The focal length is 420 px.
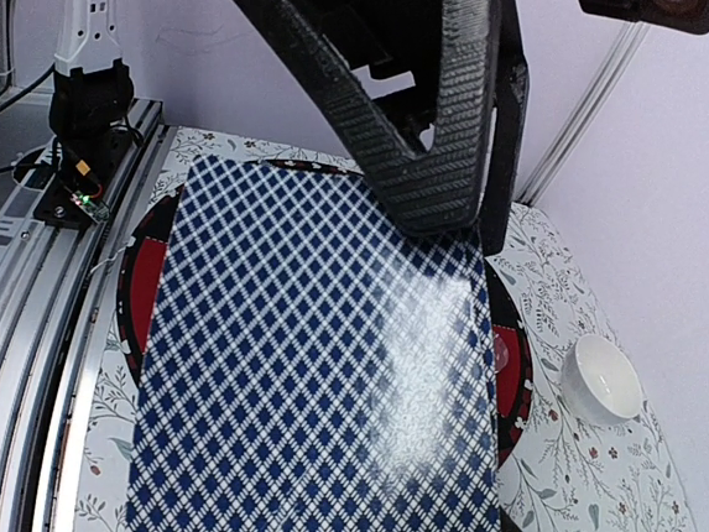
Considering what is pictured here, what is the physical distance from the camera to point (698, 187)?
1.559 feet

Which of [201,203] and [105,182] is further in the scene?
[105,182]

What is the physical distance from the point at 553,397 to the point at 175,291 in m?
0.495

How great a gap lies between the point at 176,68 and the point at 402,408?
0.670m

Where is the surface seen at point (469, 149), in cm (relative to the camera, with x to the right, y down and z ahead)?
(2.1, -2.2, 7.5)

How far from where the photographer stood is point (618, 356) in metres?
0.456

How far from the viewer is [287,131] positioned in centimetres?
68.4

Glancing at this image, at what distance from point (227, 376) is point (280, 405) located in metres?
0.010

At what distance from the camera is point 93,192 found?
1.328ft

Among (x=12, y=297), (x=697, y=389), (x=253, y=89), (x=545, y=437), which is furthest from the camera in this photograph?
(x=253, y=89)

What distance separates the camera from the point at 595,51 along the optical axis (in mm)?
617

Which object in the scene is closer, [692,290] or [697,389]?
[697,389]

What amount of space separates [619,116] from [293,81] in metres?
0.575

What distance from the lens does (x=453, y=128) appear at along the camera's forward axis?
0.246 feet

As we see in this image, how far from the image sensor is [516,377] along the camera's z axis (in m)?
0.455

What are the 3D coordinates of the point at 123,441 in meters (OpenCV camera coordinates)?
(-0.176, 0.134, 0.270)

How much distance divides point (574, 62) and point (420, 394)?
788 millimetres

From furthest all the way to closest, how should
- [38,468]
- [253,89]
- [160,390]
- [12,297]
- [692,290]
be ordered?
1. [253,89]
2. [692,290]
3. [12,297]
4. [38,468]
5. [160,390]

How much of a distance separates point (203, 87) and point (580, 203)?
0.697m

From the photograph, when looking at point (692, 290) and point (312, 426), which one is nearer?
point (312, 426)

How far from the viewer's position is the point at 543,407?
17.29 inches

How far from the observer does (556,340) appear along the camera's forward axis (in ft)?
1.741

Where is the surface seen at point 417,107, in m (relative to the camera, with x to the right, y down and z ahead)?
(0.025, -0.062, 0.155)
